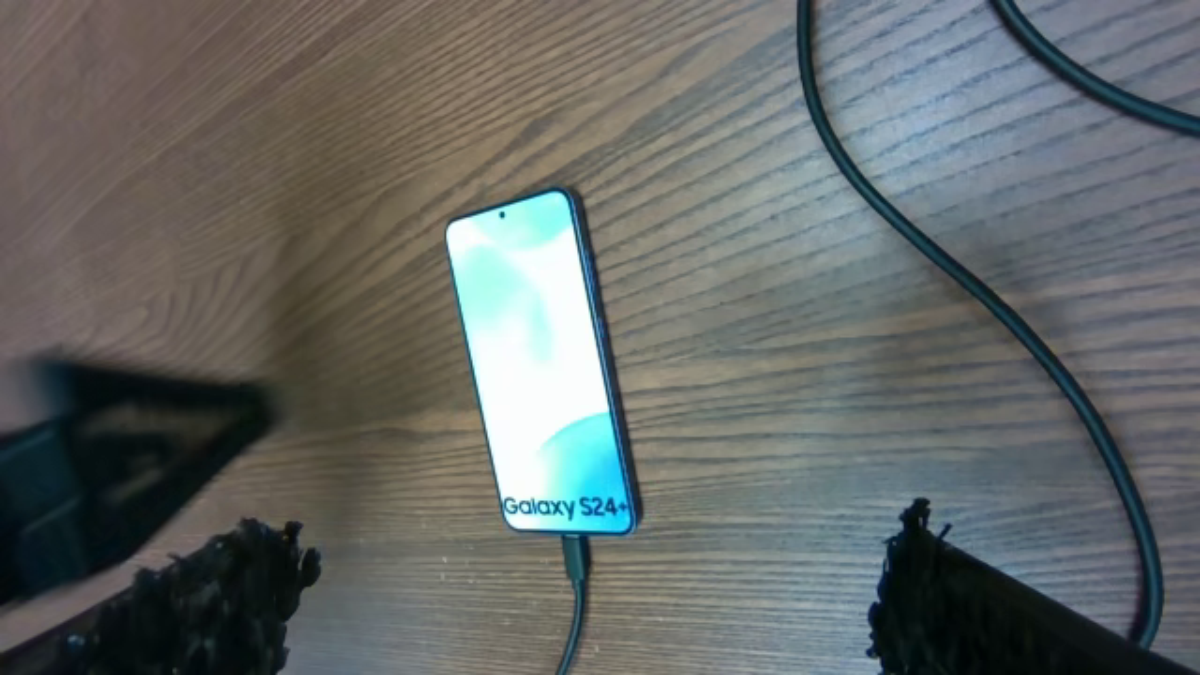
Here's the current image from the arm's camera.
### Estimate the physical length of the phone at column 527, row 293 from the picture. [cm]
Around 15.7 centimetres.

